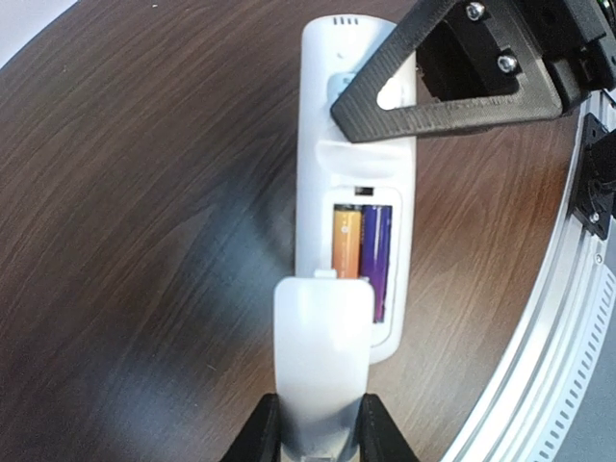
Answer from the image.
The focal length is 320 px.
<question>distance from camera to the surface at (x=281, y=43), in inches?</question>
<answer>11.7in</answer>
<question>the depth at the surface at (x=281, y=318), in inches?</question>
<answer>3.4in</answer>
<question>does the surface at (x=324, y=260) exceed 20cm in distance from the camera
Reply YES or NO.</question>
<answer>NO</answer>
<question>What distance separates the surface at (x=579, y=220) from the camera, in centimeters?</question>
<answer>28.1cm</answer>
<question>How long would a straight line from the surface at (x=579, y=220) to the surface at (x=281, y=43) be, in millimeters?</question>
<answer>382mm</answer>
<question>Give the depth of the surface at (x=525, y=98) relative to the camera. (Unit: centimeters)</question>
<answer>8.6cm</answer>
